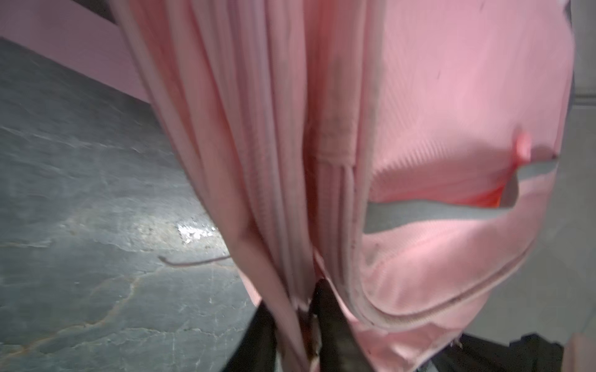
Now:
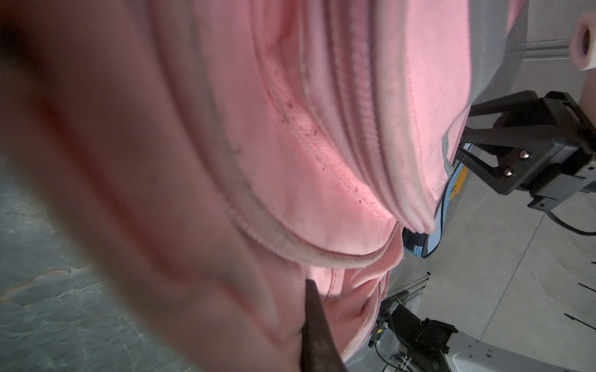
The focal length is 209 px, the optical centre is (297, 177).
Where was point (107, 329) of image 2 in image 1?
out of view
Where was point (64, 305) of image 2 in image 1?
[76, 354]
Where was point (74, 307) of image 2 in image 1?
[84, 356]
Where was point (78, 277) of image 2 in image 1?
[91, 330]
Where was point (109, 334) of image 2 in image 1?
out of view
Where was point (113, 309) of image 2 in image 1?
[116, 360]
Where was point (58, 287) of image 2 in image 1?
[74, 338]
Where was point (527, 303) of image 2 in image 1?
out of view
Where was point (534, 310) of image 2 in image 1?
out of view
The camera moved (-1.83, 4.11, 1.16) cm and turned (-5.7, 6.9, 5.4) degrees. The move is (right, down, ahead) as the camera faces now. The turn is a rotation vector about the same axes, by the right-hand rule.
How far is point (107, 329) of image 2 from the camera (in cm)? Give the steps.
Same point in image 1: out of view, so can't triangulate
Depth by eye ≈ 13.6 cm
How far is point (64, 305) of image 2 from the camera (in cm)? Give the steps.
Same point in image 1: (76, 354)
Lens distortion: small, but non-square pixels can throw off triangulation
Depth by eye ≈ 11.7 cm
